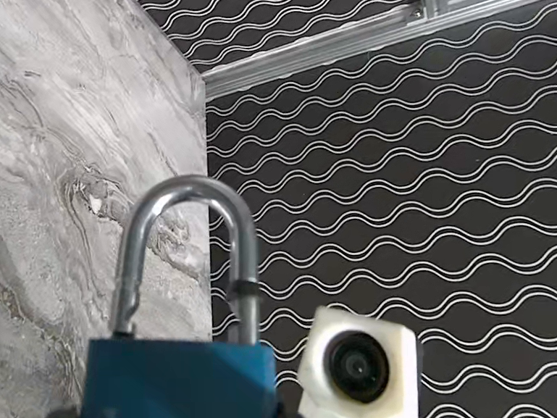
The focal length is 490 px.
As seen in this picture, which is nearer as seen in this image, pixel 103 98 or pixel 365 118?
pixel 103 98

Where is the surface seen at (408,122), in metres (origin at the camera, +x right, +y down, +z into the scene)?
(0.188, -0.130, 0.790)

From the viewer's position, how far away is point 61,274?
443 mm

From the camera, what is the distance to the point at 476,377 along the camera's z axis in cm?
65.8

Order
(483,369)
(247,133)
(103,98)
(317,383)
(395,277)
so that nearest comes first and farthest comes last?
1. (317,383)
2. (103,98)
3. (483,369)
4. (395,277)
5. (247,133)

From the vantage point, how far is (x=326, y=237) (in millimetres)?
777

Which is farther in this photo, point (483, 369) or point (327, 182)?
point (327, 182)

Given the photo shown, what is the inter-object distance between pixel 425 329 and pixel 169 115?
17.39 inches

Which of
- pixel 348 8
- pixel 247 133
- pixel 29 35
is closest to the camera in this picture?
pixel 29 35

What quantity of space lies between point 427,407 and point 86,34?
0.59 m

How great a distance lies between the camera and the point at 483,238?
70.4cm

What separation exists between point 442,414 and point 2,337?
51.5 cm

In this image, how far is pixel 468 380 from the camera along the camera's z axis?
2.166 feet

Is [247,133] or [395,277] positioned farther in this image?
[247,133]

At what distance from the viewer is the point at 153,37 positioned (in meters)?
0.69

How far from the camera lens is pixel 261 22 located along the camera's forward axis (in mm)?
797

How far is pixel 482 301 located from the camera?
2.235ft

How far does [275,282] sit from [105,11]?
45.3 centimetres

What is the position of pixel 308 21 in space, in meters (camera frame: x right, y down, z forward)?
(0.044, -0.297, 0.816)

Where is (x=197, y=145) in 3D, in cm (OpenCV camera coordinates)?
(-14.0, -10.3, 79.4)

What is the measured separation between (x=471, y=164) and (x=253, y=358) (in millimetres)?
701

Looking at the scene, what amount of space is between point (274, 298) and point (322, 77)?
1.192ft

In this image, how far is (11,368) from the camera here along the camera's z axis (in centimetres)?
37.3
